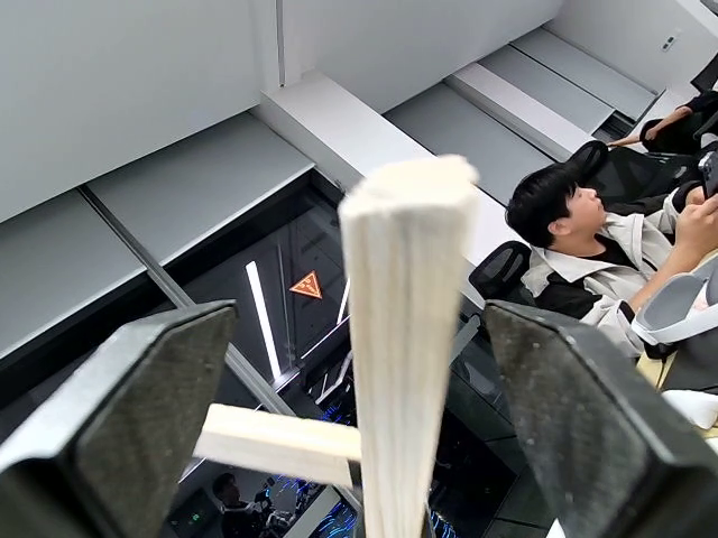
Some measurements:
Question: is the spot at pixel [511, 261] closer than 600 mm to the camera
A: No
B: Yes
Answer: A: No

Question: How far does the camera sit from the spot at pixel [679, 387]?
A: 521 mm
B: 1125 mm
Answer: A: 521 mm

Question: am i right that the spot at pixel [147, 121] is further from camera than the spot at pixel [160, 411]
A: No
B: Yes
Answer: B: Yes

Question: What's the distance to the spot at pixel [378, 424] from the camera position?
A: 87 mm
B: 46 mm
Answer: A: 87 mm

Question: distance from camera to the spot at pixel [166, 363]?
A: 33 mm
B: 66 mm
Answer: B: 66 mm

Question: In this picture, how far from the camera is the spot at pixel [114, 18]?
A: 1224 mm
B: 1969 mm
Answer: A: 1224 mm

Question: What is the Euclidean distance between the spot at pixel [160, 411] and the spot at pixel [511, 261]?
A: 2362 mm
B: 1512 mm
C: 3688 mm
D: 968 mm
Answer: B: 1512 mm

